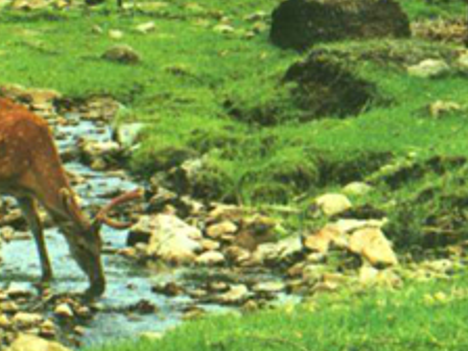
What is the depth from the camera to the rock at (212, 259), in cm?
1352.7
